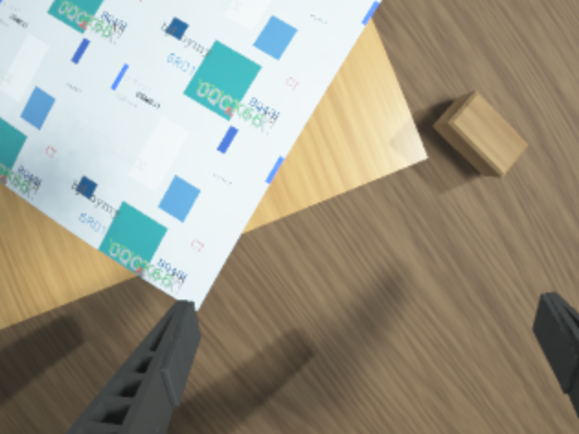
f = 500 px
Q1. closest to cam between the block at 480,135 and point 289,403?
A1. block at 480,135

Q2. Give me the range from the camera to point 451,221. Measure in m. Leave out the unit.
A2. 0.219

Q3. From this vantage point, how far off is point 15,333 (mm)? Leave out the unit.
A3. 224

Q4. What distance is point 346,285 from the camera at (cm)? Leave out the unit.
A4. 22.2

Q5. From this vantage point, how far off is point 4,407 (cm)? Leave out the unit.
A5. 22.9

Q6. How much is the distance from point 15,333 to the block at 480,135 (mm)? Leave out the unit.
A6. 238

